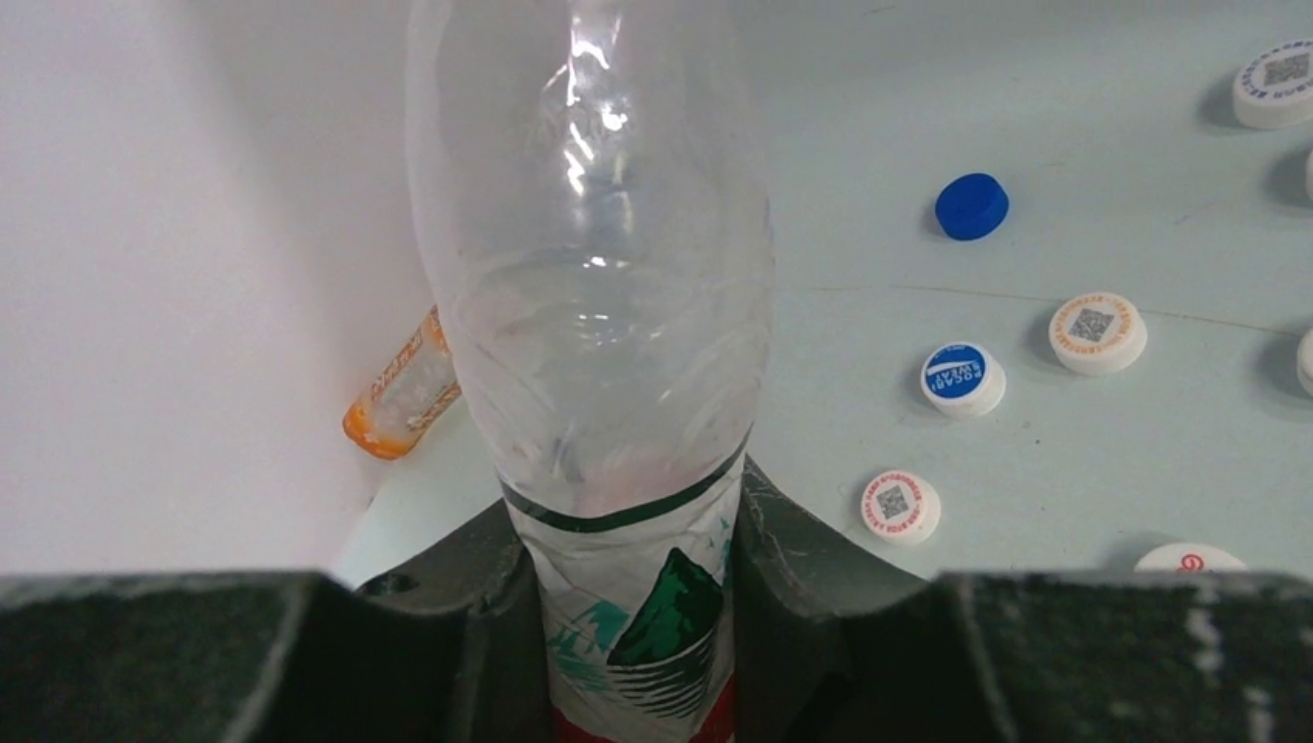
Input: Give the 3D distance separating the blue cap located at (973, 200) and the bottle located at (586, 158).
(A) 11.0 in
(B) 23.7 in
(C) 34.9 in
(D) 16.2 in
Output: (A)
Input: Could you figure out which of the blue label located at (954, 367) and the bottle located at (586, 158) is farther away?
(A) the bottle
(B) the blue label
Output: (B)
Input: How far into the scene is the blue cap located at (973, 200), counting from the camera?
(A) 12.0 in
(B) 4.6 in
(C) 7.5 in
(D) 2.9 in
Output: (A)
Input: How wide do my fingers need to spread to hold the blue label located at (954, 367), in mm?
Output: 23 mm
